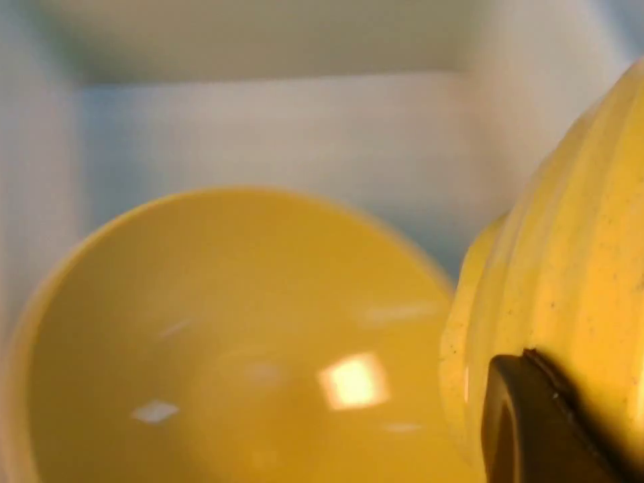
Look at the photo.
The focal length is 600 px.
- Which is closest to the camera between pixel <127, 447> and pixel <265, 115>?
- Pixel <127, 447>.
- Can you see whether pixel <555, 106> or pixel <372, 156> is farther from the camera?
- Pixel <372, 156>.
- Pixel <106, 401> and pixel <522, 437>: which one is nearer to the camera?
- Pixel <522, 437>.
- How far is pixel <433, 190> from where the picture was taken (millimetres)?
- 458 millimeters.
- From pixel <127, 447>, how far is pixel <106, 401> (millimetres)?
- 25 millimeters.
